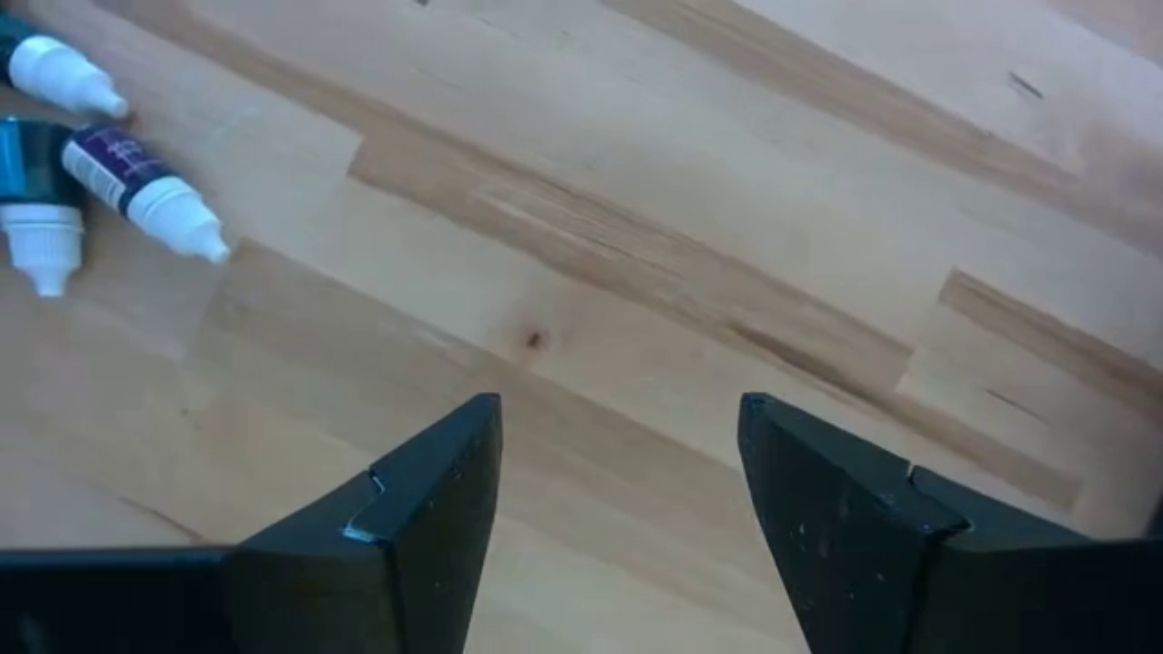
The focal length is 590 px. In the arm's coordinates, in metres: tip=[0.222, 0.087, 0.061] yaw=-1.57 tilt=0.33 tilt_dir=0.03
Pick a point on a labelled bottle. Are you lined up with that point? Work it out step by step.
Labelled bottle: at (106, 157)
Spot straight below the gripper: (616, 379)
Error right in the image ≈ -0.141 m
Error up in the image ≈ 0.064 m
Image right, in the arm's axes = (cos(yaw), sin(yaw)) = (cos(-1.57), sin(-1.57)) = (0.001, -1.000)
Image up, in the arm's axes = (-sin(yaw), cos(yaw)) = (1.000, 0.001)
Move = error right × image right + error up × image up = -0.141 × (0.001, -1.000) + 0.064 × (1.000, 0.001) = (0.064, 0.141) m
Goal = tip + move = (0.222, 0.087) + (0.064, 0.141) = (0.286, 0.228) m
Distance to move = √(0.064² + 0.141²) = 0.155 m
Lined up (within 0.02 m)? 0.155 ≥ 0.02, so no
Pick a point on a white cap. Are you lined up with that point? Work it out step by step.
White cap: at (42, 226)
Spot straight below the gripper: (616, 379)
Error right in the image ≈ -0.160 m
Error up in the image ≈ 0.045 m
Image right, in the arm's axes = (cos(yaw), sin(yaw)) = (cos(-1.57), sin(-1.57)) = (0.001, -1.000)
Image up, in the arm's axes = (-sin(yaw), cos(yaw)) = (1.000, 0.001)
Move = error right × image right + error up × image up = -0.160 × (0.001, -1.000) + 0.045 × (1.000, 0.001) = (0.045, 0.160) m
Goal = tip + move = (0.222, 0.087) + (0.045, 0.160) = (0.267, 0.247) m
Distance to move = √(0.045² + 0.160²) = 0.166 m
Lined up (within 0.02 m)? 0.166 ≥ 0.02, so no
